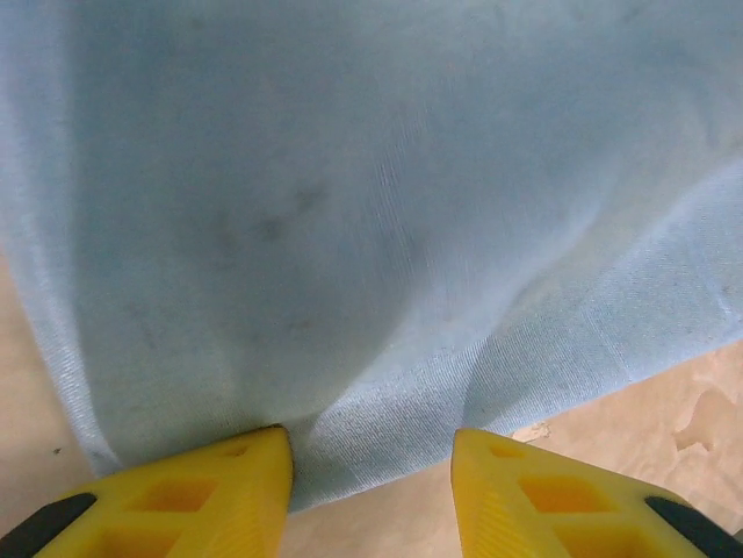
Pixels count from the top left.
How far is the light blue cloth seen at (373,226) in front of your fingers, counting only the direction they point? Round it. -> 2 cm
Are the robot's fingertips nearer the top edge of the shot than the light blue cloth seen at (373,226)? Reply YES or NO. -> NO
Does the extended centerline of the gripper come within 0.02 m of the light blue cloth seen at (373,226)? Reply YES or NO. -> NO
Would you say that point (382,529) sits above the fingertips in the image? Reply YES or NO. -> NO
